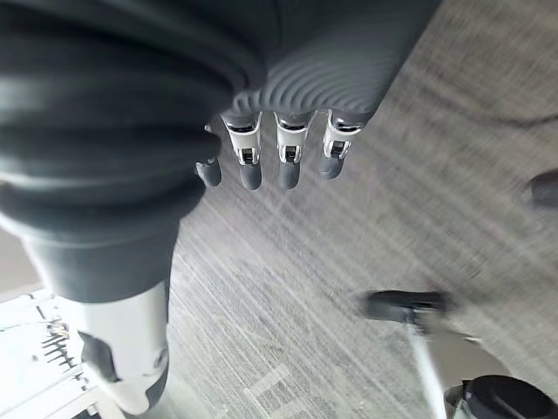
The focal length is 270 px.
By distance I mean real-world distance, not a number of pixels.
Please estimate how far the point at (x=453, y=221) lies from the point at (x=522, y=141). The direct distance between the point at (x=453, y=221) and the point at (x=522, y=141) works out to 0.168 m.
Judging from the image, how far is the point at (x=293, y=151) from the point at (x=145, y=227)? A straight line from the point at (x=293, y=151) to the point at (x=145, y=227) would be 0.150 m long.
What depth would a depth sensor at the camera report for the point at (x=214, y=84)? The point at (x=214, y=84) is at a depth of 0.062 m.
The point at (x=145, y=227): less than 0.028 m from camera? (yes/no) No
What's the z-distance of the point at (x=365, y=312) from the camera? From where the picture was taken, the point at (x=365, y=312) is about 0.690 m away.
